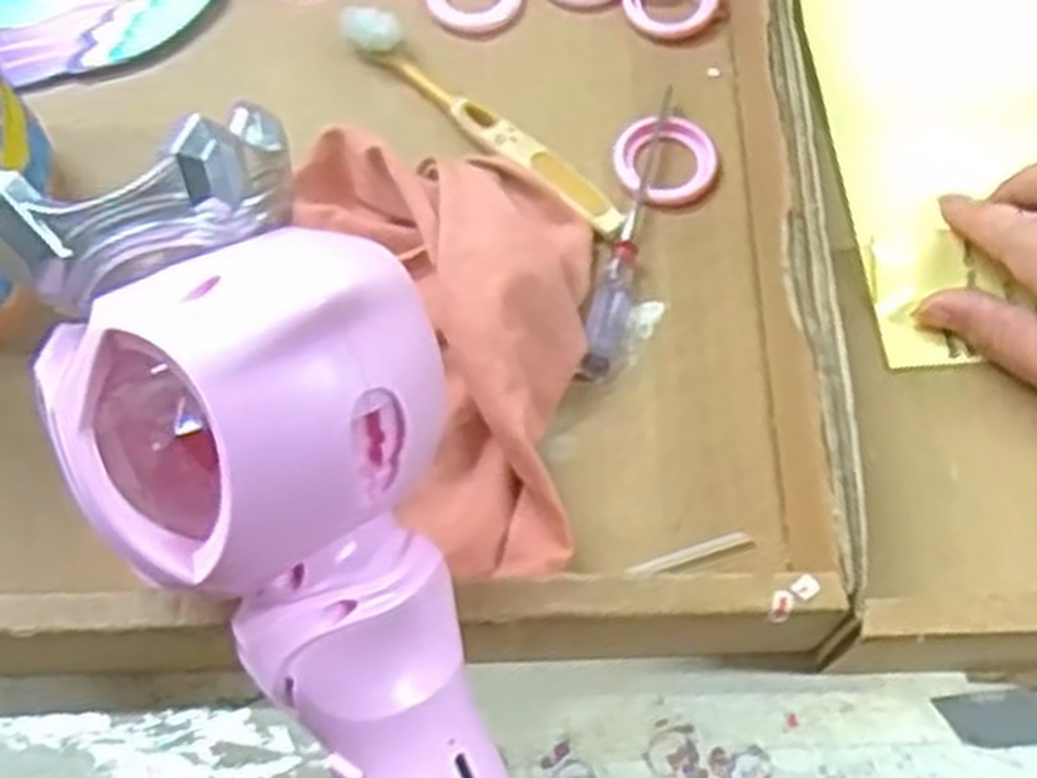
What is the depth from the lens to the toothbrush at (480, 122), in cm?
43.2
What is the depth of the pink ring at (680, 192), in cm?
43.3
